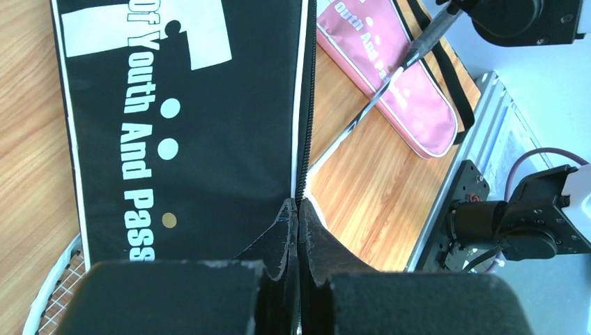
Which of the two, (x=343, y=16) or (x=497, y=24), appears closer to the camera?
(x=497, y=24)

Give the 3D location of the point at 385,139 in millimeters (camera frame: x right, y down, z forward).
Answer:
(105, -39, 377)

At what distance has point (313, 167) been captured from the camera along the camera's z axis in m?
0.294

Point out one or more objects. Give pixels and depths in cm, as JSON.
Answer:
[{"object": "pink racquet cover", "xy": [408, 105], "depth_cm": 39.2}]

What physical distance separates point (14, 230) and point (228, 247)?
14.1 cm

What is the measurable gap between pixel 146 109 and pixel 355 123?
21.0 cm

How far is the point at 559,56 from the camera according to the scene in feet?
1.570

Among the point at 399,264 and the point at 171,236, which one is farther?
the point at 399,264

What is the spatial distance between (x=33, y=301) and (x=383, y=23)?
1.409 feet

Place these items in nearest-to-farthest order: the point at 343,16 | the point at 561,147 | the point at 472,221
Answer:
the point at 343,16, the point at 472,221, the point at 561,147

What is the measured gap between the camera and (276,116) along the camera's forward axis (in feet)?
0.528

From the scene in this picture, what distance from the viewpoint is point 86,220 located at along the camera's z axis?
191 millimetres

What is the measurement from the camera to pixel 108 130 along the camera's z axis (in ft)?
0.631

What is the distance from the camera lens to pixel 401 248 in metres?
0.366

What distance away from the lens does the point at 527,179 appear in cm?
34.0

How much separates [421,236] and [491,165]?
0.215m

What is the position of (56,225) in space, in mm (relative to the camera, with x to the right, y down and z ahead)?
(-164, 37, 200)

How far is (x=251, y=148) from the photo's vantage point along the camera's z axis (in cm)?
16.6
